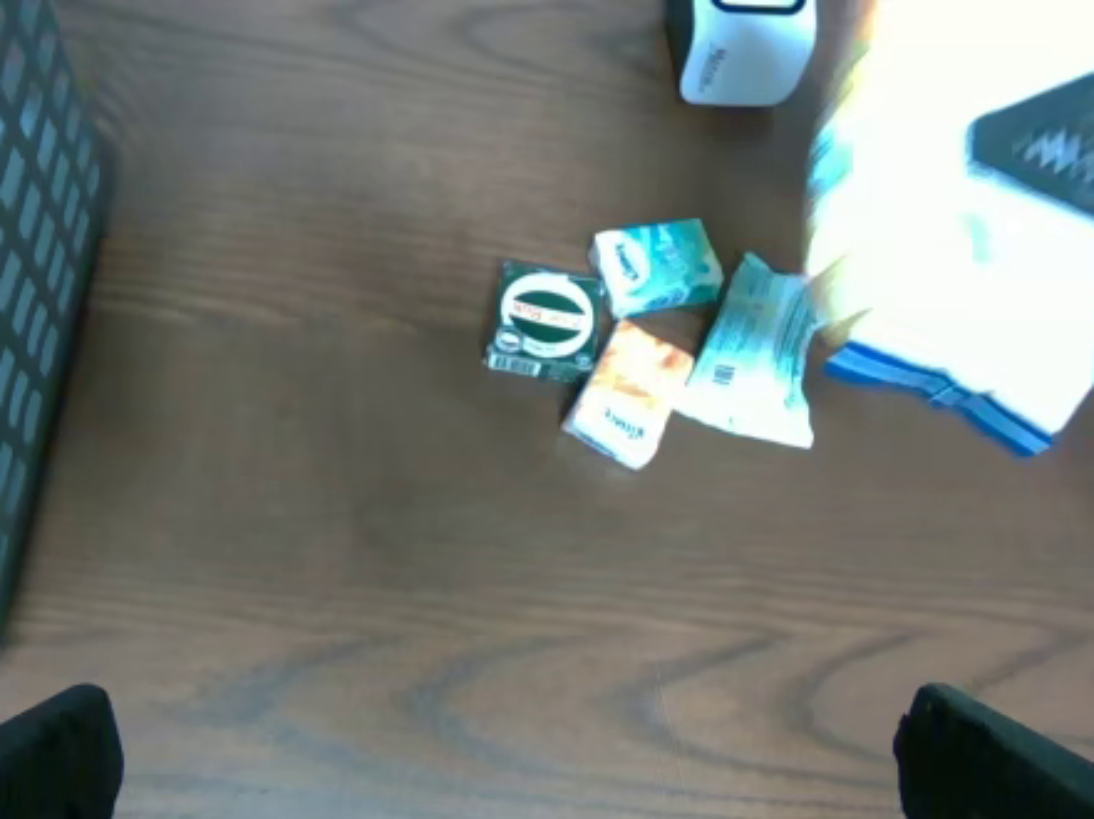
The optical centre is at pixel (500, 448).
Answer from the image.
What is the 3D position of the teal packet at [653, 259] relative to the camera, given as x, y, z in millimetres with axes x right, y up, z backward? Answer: (93, 116, -496)
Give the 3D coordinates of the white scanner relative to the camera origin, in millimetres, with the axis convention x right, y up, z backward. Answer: (159, 273, -537)
